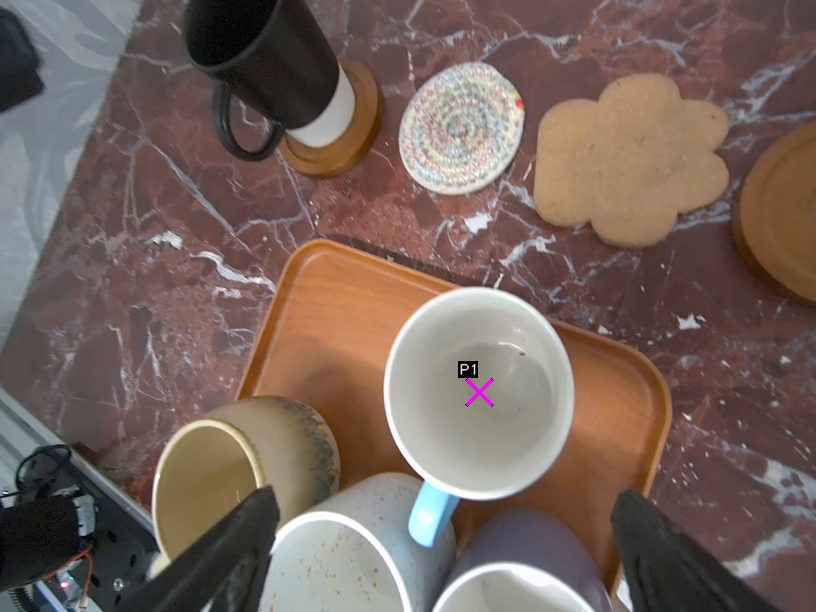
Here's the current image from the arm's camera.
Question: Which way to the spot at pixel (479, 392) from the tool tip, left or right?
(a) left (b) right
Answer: b

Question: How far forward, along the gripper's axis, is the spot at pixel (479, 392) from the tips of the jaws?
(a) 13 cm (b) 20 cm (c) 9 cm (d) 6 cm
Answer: a

